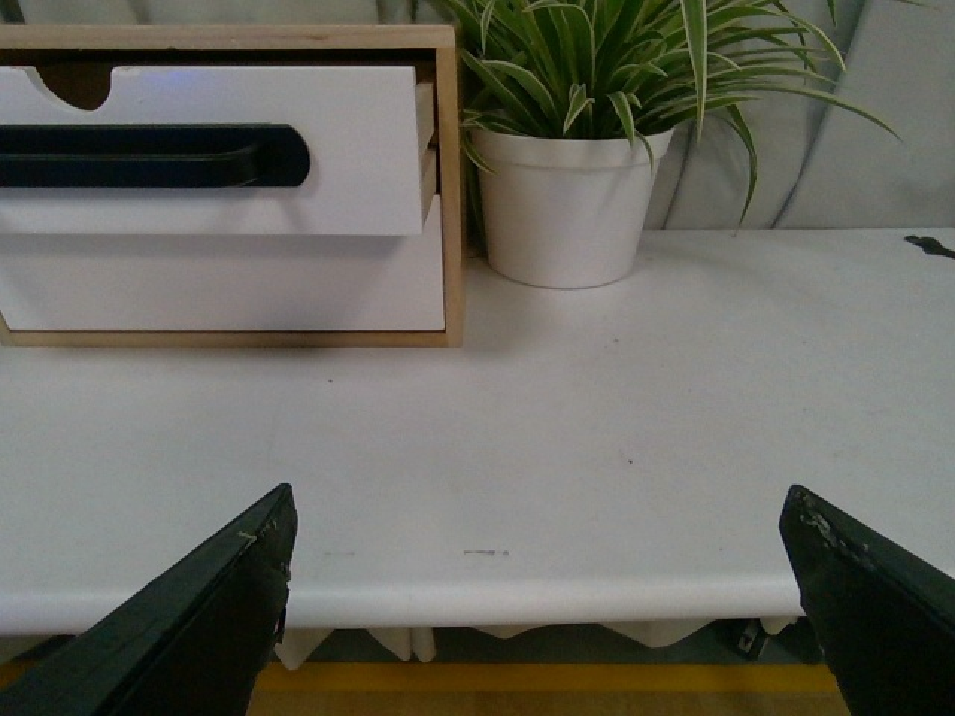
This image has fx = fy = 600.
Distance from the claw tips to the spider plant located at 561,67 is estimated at 45 centimetres.
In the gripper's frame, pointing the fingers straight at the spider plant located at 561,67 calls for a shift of 6 centimetres to the right and 4 centimetres up.
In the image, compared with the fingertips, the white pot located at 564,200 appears higher.
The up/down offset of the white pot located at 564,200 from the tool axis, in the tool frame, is 6 centimetres down.
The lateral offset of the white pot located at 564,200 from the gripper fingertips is 6 centimetres to the right.
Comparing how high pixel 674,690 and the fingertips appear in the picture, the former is lower.
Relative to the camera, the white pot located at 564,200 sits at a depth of 48 centimetres.
